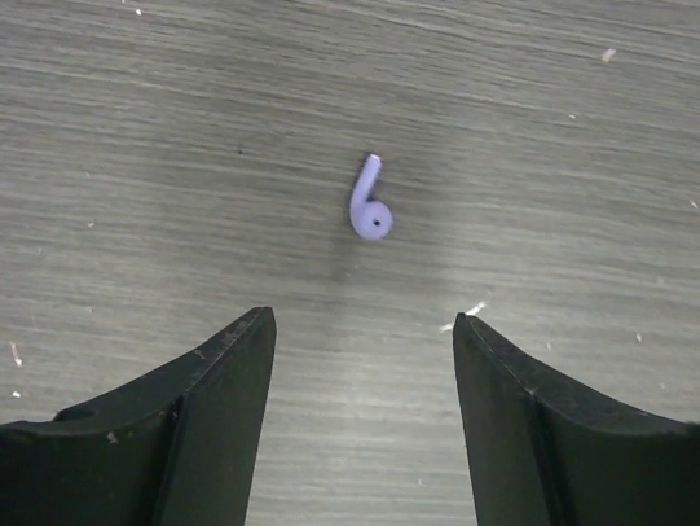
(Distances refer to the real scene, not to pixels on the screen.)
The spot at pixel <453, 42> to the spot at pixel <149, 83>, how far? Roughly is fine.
12 centimeters
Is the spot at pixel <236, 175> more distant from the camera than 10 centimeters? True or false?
true
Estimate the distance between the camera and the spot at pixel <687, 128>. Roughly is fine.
21 centimeters
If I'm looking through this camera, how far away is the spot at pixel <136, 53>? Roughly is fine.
19 centimeters
